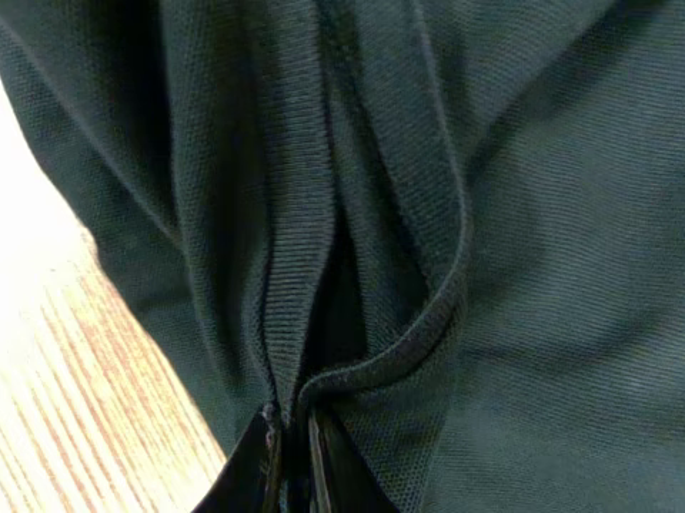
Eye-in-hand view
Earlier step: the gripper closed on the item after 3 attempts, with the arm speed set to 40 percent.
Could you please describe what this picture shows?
A close-up of dark greenish-grey fabric, bunched into folds with a ribbed band running through it, lying on a light wood-grain surface.
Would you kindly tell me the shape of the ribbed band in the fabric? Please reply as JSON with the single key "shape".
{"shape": "long narrow strip"}
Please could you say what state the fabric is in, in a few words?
Bunched up and creased
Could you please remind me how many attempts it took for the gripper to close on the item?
It took 3 attempts.
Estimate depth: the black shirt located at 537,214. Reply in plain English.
That's 11.1 cm.
